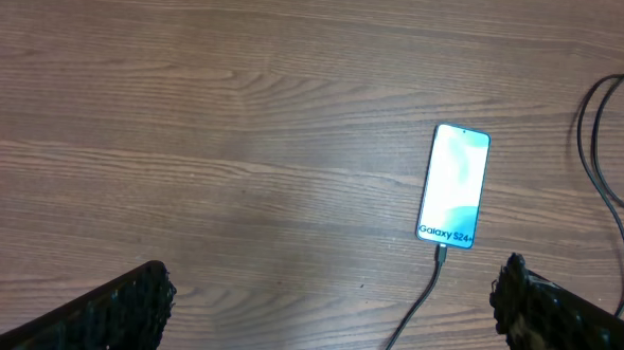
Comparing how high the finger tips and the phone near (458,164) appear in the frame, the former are lower.
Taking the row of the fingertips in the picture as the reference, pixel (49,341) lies below it.
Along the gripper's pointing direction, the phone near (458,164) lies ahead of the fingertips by 33.8 centimeters.
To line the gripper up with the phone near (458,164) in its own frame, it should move 15.7 centimeters right and 13.4 centimeters down.
